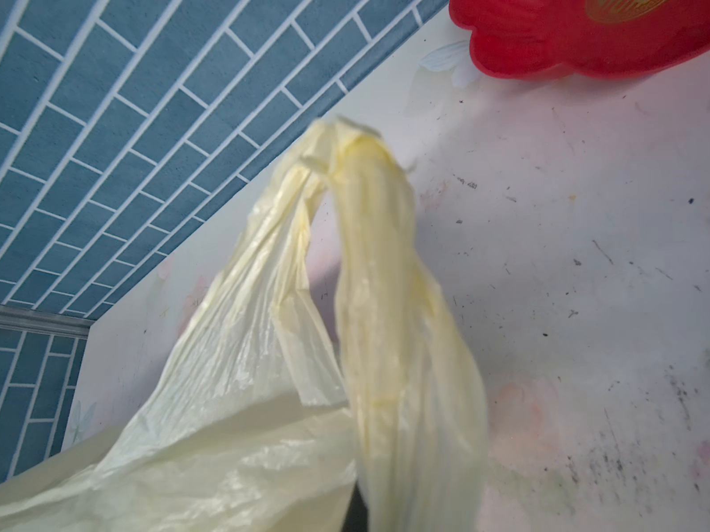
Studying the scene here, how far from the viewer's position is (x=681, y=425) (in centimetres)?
13.7

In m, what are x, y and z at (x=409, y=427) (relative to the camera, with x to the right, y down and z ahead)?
(0.017, 0.046, 0.089)

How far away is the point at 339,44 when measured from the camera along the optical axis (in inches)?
15.68

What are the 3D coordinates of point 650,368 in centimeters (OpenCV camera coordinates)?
(16.2, 5.3, 15.0)

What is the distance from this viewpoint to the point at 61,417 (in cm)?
65.9

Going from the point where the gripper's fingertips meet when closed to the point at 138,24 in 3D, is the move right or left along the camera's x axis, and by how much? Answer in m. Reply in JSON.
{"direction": "left", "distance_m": 0.240}

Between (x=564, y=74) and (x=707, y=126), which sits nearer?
(x=707, y=126)

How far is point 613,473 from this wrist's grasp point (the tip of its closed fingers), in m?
0.149

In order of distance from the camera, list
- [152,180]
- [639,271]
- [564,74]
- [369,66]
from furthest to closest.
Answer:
[152,180]
[369,66]
[564,74]
[639,271]

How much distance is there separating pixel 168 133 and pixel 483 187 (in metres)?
0.437

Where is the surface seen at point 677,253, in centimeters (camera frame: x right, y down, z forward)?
(18.7, -0.7, 15.9)

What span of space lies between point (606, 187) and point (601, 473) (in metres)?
0.165

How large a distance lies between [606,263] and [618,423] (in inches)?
3.46

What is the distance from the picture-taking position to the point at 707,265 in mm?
150

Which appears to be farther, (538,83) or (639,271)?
(538,83)

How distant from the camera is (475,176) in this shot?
0.835 feet

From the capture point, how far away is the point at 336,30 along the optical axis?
1.267 ft

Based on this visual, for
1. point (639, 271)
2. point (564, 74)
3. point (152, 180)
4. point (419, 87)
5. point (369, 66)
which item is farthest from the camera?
point (152, 180)

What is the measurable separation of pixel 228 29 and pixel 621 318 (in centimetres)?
46.3

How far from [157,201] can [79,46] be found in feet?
0.723

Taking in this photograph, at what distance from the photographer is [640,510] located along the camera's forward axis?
0.136m

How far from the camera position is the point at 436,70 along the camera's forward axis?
0.326 meters

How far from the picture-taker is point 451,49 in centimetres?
32.3

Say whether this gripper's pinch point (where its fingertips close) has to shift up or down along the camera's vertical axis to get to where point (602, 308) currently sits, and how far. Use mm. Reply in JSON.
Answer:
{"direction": "up", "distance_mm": 29}

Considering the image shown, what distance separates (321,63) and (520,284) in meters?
0.374

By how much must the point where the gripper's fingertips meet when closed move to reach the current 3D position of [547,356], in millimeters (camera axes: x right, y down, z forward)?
(116, 1, 87)

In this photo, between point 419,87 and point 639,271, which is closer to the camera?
point 639,271
